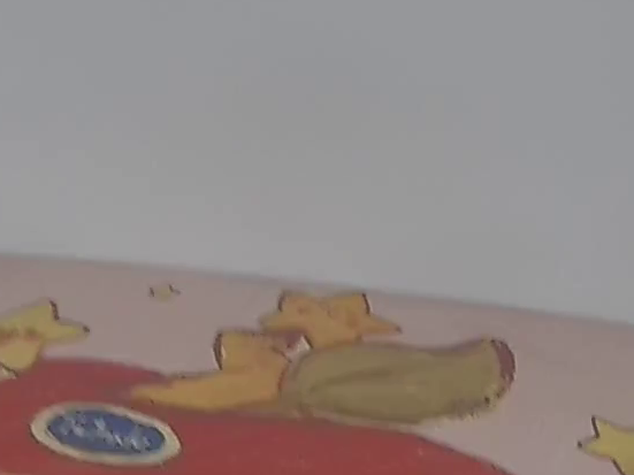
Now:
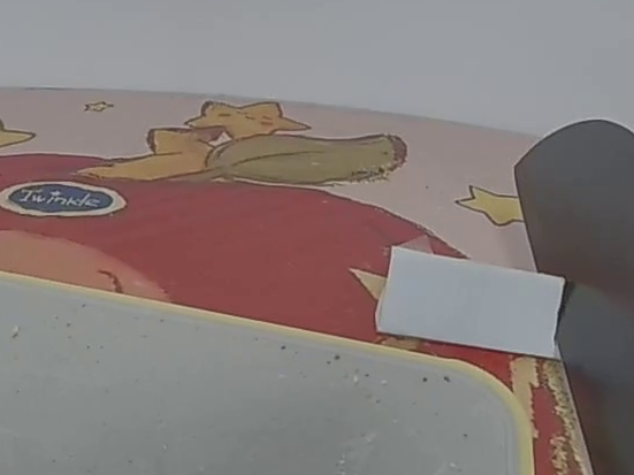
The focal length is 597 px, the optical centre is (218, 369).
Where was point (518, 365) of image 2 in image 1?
out of view
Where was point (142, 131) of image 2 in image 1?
[208, 334]
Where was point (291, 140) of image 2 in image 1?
[379, 352]
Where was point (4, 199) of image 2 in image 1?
[40, 427]
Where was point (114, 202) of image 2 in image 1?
[166, 445]
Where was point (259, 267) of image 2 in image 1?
out of view
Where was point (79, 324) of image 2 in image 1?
out of view
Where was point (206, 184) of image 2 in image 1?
[277, 422]
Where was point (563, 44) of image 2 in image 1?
out of view
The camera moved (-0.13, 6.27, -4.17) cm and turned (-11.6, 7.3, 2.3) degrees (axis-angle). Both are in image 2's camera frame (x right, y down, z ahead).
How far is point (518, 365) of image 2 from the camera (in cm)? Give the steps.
Match in image 1: out of view, so can't triangulate
Depth by eye ≈ 18.6 cm
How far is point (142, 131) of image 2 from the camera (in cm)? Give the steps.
Match in image 1: (208, 334)
Lens distortion: too large to triangulate
Depth by eye ≈ 34.6 cm
